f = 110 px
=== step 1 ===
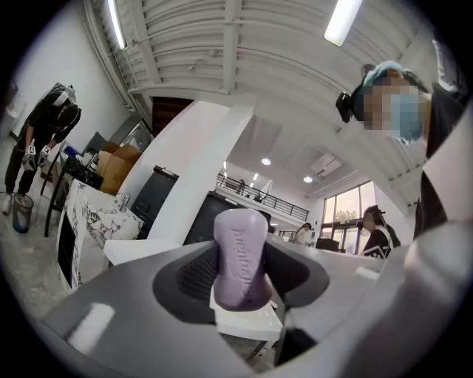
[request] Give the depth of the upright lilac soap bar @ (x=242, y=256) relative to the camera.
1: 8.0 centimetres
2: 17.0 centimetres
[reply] 1
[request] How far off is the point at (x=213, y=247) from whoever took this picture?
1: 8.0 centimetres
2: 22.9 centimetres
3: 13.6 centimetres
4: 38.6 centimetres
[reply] 1
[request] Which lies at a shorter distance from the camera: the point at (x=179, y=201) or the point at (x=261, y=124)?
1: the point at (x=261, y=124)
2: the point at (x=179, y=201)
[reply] 2
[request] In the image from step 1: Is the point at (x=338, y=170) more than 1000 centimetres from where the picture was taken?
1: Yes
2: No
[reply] 2
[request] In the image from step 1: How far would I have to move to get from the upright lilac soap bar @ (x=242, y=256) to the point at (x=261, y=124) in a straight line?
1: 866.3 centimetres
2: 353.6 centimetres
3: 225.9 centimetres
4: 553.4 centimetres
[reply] 4
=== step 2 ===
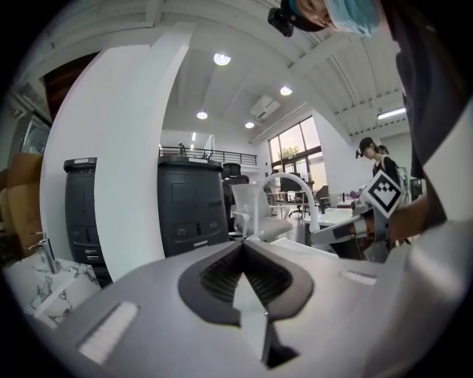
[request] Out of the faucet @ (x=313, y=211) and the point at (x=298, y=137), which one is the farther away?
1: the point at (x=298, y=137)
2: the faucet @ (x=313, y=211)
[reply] 1
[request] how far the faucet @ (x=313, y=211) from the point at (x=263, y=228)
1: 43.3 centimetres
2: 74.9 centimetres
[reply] 2
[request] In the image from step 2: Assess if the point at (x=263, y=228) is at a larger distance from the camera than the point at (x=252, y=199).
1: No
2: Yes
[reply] 1
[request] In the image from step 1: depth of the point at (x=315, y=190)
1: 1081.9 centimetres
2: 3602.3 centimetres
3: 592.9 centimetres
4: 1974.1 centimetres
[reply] 3
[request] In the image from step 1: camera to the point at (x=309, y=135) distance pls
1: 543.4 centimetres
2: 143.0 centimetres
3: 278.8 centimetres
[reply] 2
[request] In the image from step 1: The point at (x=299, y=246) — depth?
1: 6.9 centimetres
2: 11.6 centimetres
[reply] 1
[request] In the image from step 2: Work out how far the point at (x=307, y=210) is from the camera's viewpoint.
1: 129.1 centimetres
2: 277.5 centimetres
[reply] 2
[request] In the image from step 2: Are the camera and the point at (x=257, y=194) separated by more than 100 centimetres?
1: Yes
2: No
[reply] 2
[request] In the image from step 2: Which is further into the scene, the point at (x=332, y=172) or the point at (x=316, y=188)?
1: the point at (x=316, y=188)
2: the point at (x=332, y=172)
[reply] 1
